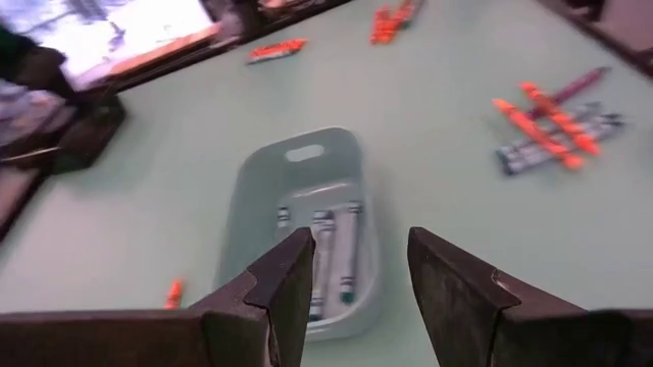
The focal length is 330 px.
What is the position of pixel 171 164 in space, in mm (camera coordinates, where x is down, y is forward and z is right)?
(-28, 416, -199)

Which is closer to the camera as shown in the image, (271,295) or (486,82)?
(271,295)

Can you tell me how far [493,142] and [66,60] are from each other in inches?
19.83

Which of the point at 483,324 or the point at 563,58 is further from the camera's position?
the point at 563,58

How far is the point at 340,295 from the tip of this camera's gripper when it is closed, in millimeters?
135

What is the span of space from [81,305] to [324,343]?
248 millimetres

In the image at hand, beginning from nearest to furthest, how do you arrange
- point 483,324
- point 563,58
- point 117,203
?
1. point 483,324
2. point 563,58
3. point 117,203

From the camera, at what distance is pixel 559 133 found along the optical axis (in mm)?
258

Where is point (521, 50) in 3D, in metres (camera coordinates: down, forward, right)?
(-0.142, 0.341, 0.200)

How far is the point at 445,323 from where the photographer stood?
0.257 ft

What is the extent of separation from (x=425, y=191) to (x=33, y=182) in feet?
1.840

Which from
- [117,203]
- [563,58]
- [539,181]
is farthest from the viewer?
[117,203]

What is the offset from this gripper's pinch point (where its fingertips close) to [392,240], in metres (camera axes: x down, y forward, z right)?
(0.022, 0.145, 0.038)

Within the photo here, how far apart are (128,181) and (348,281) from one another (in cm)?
33.9

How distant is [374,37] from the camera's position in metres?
0.444

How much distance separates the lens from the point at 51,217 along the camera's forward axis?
0.425 meters

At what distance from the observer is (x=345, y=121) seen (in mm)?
362

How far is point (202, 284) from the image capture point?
282 mm

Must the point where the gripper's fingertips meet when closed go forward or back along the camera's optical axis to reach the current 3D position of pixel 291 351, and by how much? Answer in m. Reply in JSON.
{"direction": "back", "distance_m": 0.034}

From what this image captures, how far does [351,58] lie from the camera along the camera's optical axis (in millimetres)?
440

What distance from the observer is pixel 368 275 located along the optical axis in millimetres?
234

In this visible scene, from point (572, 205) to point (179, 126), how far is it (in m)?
0.468

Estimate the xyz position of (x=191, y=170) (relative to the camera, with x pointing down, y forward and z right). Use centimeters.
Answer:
(-1.9, 39.5, -16.5)

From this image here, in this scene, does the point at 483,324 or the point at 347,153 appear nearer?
the point at 483,324

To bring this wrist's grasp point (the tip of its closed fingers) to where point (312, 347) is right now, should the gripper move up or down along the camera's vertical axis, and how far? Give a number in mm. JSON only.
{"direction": "down", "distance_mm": 89}

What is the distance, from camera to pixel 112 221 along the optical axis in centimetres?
37.9

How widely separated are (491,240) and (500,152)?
0.265ft
